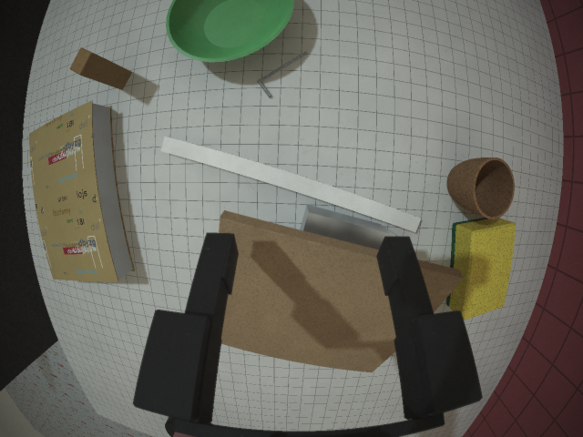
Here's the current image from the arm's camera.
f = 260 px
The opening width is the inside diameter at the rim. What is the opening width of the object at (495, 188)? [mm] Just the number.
46
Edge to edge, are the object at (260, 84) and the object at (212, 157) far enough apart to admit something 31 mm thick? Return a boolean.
true
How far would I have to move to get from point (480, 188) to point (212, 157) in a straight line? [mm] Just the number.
252
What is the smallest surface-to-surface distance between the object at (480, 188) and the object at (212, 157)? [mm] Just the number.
37
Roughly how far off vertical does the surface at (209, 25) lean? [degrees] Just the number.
90
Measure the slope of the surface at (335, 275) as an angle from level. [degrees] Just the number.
22
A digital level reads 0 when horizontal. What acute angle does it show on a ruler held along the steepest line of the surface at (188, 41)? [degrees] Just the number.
54
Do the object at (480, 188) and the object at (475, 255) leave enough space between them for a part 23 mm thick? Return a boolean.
false
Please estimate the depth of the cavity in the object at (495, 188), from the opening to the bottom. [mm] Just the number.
48
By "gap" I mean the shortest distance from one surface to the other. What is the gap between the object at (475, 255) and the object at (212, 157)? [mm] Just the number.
42
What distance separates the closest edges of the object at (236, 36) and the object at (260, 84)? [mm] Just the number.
24
